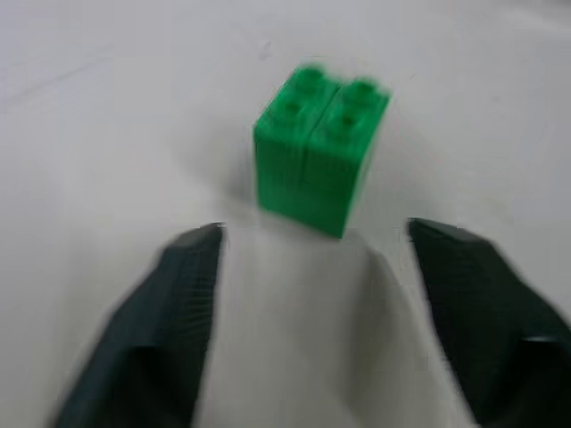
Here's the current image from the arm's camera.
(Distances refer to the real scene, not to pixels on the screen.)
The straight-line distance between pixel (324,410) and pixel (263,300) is 33 mm.
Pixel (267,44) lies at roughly 188 mm from the camera.
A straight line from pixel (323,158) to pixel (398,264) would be 43 mm long.
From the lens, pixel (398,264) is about 111 mm away.
